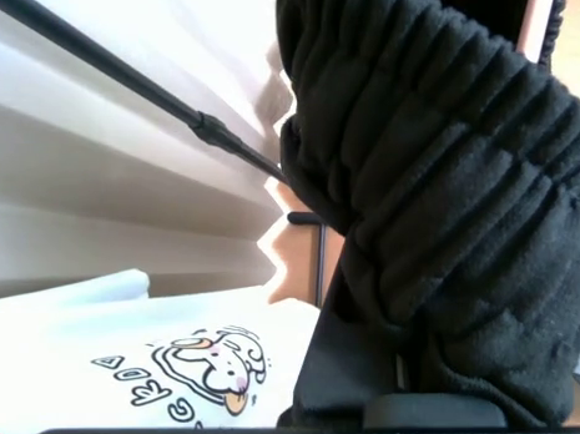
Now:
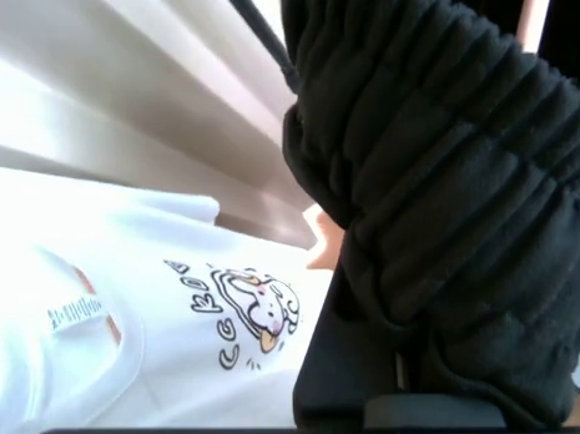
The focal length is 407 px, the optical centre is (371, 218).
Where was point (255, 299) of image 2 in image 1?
[208, 364]
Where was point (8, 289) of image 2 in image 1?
out of view
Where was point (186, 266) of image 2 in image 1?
[120, 357]
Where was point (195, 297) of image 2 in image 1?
[135, 390]
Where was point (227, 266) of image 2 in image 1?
[172, 338]
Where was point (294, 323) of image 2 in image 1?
[262, 371]
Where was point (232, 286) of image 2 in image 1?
[179, 359]
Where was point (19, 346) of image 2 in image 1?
out of view
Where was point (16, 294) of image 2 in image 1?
out of view
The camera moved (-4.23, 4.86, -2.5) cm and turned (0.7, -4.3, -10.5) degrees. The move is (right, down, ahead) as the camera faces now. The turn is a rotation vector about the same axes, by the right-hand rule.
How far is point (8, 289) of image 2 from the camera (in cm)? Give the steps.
Same point in image 1: out of view, so can't triangulate
Estimated depth ≈ 30.9 cm
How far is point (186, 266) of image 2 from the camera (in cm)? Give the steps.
Same point in image 1: (120, 357)
Lens distortion: small
Without the rotation = (120, 357) rotated by (-0.7, 4.3, 10.5) degrees = (139, 313)
Parallax in x = 139 - 186 = -47 px
Pixels from centre = 139 - 371 = -232 px
Depth = (focal length · move right - pixels from centre · move ahead) / parallax = (407 · (-4.23) - (-232) · (-2.5)) / (-47) = (-1721.61 - 580) / (-47) = -2301.61 / (-47) = 49.0 cm
